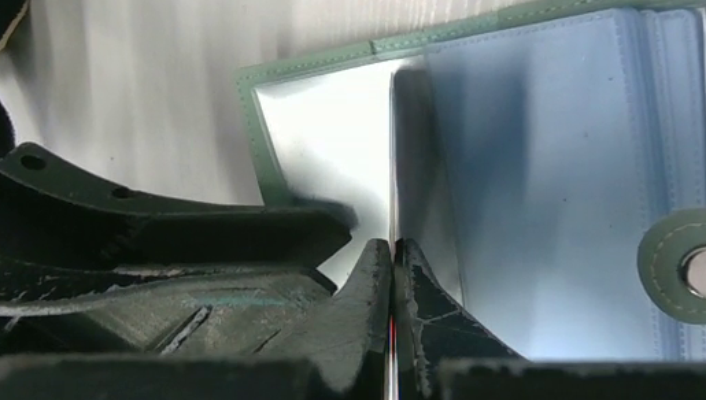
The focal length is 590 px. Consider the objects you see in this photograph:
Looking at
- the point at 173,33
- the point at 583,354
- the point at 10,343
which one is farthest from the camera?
the point at 173,33

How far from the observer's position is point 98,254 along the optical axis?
0.210 meters

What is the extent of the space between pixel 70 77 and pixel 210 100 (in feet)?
0.528

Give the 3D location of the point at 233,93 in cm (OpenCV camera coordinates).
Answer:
(-4.9, -4.5, 25.1)

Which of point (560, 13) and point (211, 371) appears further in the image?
point (560, 13)

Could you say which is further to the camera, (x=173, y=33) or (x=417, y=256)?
(x=173, y=33)

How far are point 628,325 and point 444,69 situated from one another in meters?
0.084

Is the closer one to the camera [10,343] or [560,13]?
[560,13]

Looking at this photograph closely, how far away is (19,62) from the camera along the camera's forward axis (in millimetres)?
434

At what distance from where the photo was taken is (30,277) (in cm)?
17.5

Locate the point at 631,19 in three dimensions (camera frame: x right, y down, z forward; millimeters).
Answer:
(62, -40, 126)

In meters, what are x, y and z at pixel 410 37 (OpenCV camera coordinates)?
(0.017, -0.048, 0.173)

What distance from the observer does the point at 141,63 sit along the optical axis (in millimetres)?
303

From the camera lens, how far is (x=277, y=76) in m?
0.207

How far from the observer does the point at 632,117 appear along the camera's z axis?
5.20 inches

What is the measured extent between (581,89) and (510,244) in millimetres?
46

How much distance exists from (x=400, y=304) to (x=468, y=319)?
1.3 centimetres

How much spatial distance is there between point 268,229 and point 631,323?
0.113 m

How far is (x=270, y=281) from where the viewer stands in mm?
170

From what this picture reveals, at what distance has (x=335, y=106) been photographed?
0.189 metres

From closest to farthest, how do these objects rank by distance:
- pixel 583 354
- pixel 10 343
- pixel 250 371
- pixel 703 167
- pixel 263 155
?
pixel 250 371
pixel 703 167
pixel 583 354
pixel 10 343
pixel 263 155

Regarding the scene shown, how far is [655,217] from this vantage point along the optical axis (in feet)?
0.432
